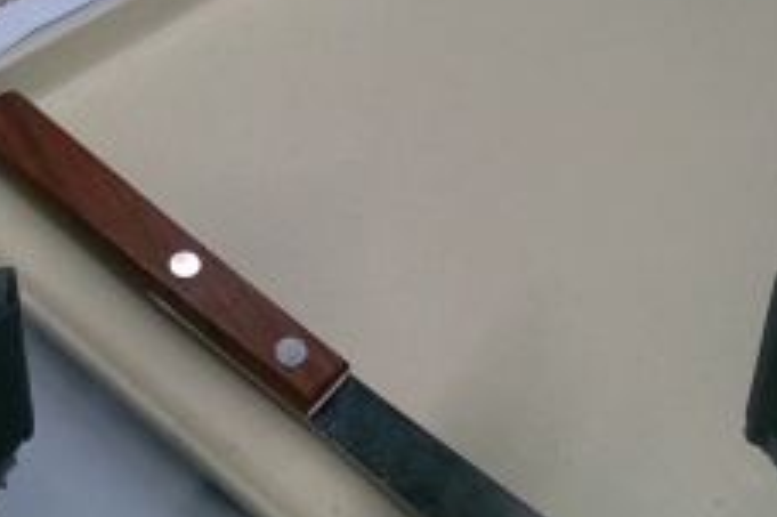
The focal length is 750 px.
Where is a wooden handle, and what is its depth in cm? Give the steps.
Position in the image: (179, 272)
Opposite edges: (130, 275), (171, 225)
Size in pixels = sqrt((171 - 130)**2 + (275 - 225)**2) = 65 px
Actual size ~ 1.3 cm
Depth = focal length * actual size / size in pixels = 750 * 1.3 / 65 = 15.0 cm
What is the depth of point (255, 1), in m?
0.215
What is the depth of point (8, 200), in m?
0.159
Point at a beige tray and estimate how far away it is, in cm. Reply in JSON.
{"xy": [587, 77], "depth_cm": 21.9}
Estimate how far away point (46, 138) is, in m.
0.159
